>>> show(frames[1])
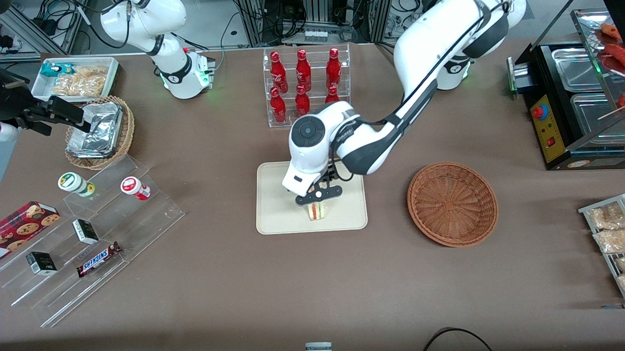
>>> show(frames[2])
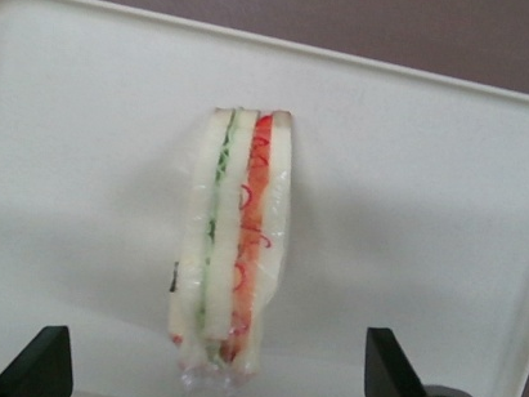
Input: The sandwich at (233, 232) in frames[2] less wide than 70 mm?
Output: yep
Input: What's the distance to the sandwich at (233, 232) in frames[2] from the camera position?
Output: 231 mm
